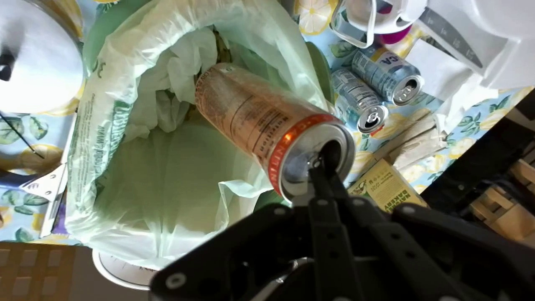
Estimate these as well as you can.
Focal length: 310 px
what length is the silver can at x=393, y=76

roughly 12.1 cm

